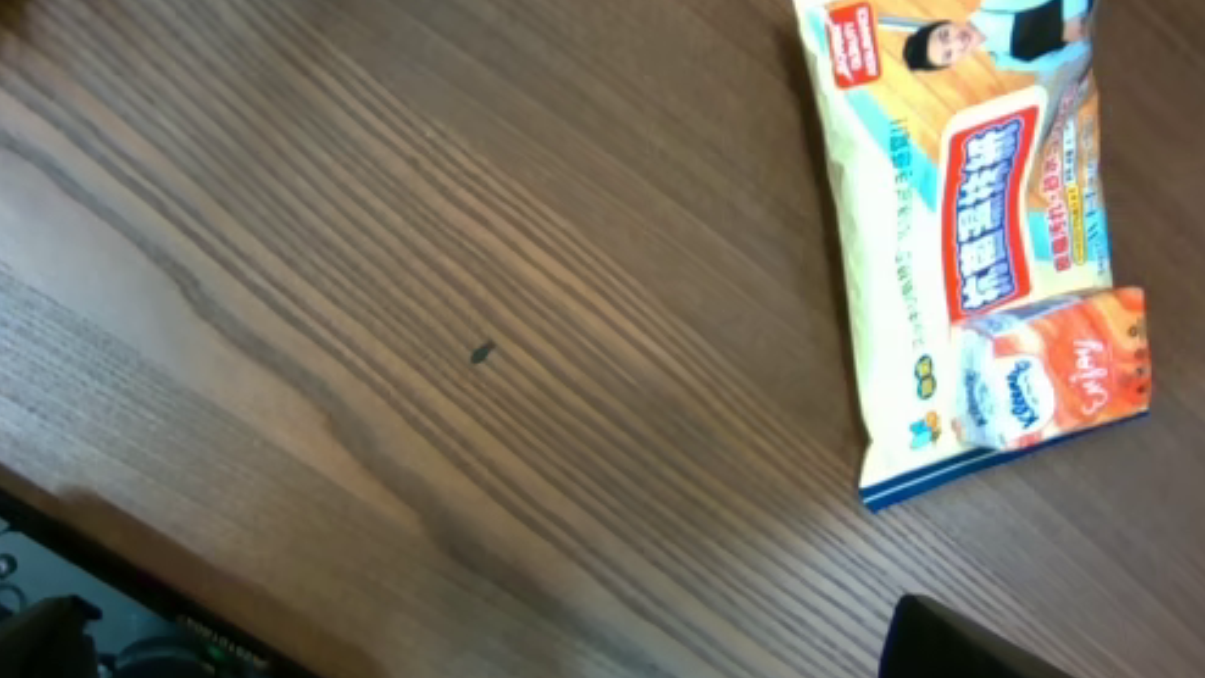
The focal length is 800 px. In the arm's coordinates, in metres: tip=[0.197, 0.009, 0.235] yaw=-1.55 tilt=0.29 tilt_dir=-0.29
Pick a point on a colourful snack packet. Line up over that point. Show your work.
Colourful snack packet: pixel (1054, 357)
Going straight down, the gripper lands at: (435, 332)
Gap right in the picture ≈ 0.247 m
Gap up in the picture ≈ -0.002 m
Picture right, in the arm's axes = (cos(yaw), sin(yaw)) = (cos(-1.55), sin(-1.55)) = (0.021, -1.000)
Picture up, in the arm's axes = (-sin(yaw), cos(yaw)) = (1.000, 0.021)
Move = gap right × picture right + gap up × picture up = 0.247 × (0.021, -1.000) + (-0.002) × (1.000, 0.021) = (0.003, -0.247) m
Goal = tip + move = (0.197, 0.009) + (0.003, -0.247) = (0.200, -0.238) m
Distance to move = √(0.003² + (-0.247)²) = 0.247 m
Lined up already (within 0.02 m)? 0.247 ≥ 0.02, so no
